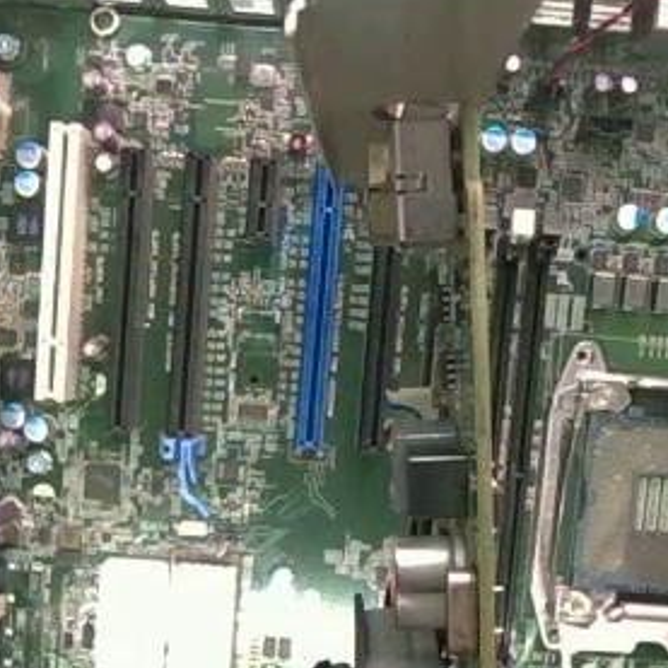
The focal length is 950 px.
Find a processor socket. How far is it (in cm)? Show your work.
Location: (652, 507)
Endpoints: (637, 645), (665, 376)
Size in pixels = √((665 − 637)² + (645 − 376)²) = 270 px
True size ≈ 8.8 cm
Depth = focal length × true size / size in pixels = 950 × 8.8 / 270 = 31.0 cm
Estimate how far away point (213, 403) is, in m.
0.311
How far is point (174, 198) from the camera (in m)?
0.305
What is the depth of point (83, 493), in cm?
31.2
